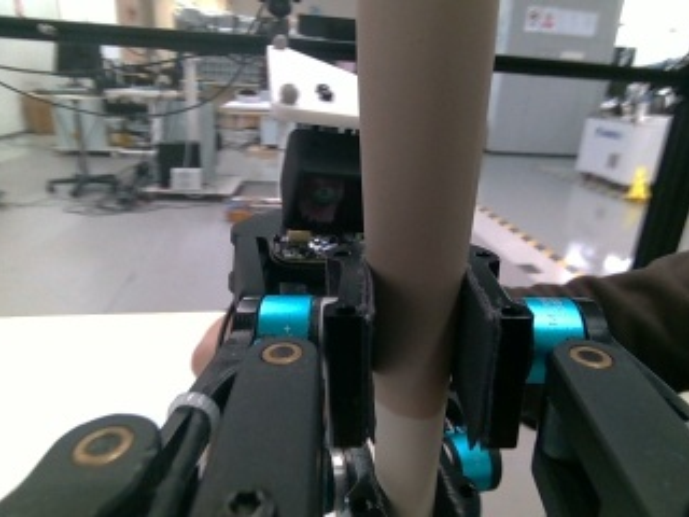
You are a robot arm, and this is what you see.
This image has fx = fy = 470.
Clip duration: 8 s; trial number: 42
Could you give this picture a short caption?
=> Robotic gripper in a lab
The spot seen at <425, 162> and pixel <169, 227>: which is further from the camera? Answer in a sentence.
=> It's pixel <169, 227>.
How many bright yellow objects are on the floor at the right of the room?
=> There is one bright yellow object on the floor there.
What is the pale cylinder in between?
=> It is between the two black jaws of a gripper.
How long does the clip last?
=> 8 seconds
